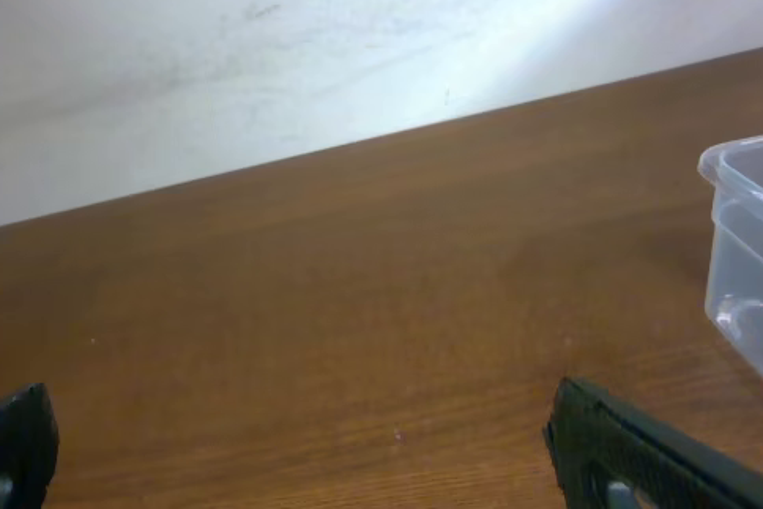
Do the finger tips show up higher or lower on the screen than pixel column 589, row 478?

Higher.

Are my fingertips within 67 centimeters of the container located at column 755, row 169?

Yes.

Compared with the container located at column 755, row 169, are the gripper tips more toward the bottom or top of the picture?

Bottom.

